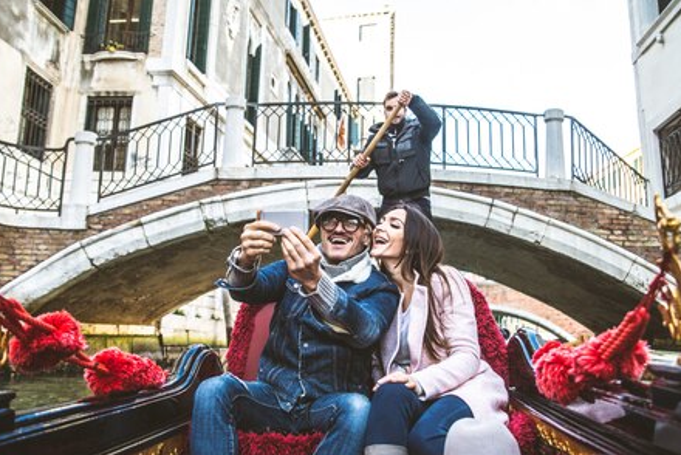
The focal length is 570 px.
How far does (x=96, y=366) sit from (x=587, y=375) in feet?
3.73

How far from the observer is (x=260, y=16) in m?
12.3

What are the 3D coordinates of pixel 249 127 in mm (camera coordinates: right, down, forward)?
(-1675, -1860, 10567)

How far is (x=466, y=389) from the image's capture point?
150 centimetres

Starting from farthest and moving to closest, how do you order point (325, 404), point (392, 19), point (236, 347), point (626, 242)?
point (392, 19)
point (626, 242)
point (236, 347)
point (325, 404)

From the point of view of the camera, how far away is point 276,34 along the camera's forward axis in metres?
13.4

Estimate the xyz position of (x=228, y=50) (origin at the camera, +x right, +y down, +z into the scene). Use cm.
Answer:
(-208, -330, 1056)

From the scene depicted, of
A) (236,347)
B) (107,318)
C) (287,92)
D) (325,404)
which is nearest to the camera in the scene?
(325,404)

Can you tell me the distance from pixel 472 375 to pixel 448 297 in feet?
0.73

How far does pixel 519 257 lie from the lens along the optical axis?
675cm

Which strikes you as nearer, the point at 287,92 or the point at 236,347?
the point at 236,347

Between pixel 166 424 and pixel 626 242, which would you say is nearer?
pixel 166 424

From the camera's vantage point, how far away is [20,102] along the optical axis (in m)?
7.76

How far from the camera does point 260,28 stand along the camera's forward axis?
1238 centimetres

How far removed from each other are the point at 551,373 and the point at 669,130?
18.7 ft

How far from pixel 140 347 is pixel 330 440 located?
736cm

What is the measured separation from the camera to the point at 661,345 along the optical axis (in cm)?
630

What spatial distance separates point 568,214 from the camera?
6000mm

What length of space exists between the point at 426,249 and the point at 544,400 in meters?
0.52

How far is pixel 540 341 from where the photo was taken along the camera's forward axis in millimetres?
1705

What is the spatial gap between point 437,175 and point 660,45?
9.13ft

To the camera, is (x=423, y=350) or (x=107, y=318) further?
(x=107, y=318)

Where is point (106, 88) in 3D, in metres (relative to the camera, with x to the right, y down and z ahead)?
(-3.56, -2.11, 8.72)
